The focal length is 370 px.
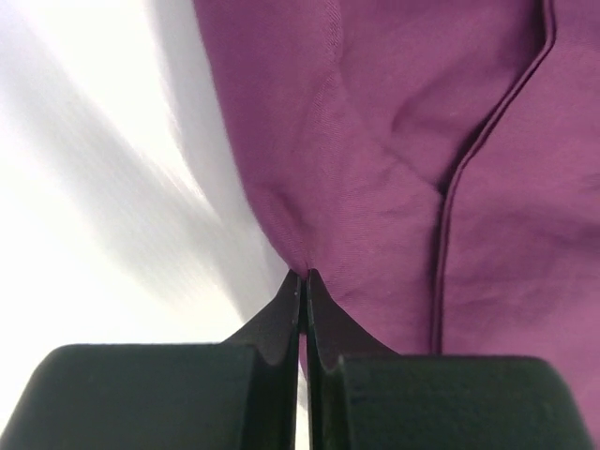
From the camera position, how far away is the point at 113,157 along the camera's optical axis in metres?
0.136

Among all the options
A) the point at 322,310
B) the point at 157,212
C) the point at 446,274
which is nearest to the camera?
the point at 322,310

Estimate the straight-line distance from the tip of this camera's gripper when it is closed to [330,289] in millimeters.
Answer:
28

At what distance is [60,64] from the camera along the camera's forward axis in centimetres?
12.1

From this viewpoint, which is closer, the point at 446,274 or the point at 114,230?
the point at 114,230

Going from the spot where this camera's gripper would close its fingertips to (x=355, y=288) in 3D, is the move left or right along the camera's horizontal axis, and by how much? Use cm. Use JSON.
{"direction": "right", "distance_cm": 2.5}

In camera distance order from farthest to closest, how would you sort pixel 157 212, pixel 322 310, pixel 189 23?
pixel 157 212 → pixel 189 23 → pixel 322 310

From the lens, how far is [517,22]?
0.521 ft

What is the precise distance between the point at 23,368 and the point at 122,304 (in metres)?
0.050

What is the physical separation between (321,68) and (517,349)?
16.7 cm

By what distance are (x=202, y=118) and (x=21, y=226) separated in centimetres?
7.9

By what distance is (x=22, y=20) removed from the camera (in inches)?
4.47

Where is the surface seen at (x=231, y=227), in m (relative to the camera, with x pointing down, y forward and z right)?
(0.000, 0.162, -0.033)

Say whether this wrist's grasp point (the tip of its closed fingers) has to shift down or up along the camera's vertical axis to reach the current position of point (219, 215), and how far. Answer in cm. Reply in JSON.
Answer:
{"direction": "up", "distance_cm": 2.6}

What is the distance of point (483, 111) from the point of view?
0.168 metres

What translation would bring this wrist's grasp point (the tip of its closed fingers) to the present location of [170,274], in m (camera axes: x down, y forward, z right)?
(0.000, 0.012, -0.059)

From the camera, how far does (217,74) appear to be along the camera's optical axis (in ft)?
0.432

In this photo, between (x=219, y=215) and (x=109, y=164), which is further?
(x=219, y=215)

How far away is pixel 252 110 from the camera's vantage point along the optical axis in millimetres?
135

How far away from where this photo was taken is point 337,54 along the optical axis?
0.458 feet

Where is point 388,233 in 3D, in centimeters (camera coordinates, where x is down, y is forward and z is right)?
(0.3, 17.5, 3.9)

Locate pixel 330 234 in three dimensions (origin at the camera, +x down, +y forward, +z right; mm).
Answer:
(3, 162, 11)

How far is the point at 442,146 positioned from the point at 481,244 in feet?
0.178

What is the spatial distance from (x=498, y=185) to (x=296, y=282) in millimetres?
117

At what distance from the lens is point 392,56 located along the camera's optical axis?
0.150 meters

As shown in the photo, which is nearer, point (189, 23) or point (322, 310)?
point (322, 310)

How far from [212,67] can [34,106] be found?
6.1 centimetres
